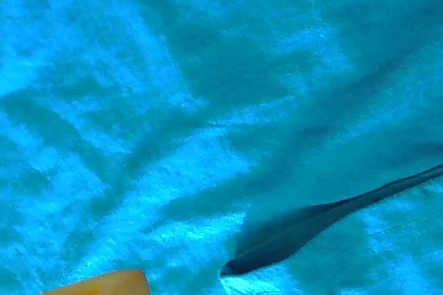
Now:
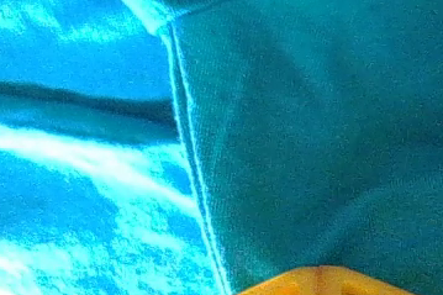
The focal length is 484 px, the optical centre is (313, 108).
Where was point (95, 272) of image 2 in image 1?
out of view
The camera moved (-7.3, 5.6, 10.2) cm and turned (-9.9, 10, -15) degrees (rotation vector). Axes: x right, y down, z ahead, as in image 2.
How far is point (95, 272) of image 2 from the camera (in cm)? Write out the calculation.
Match in image 1: out of view, so can't triangulate
Depth by eye ≈ 18.0 cm
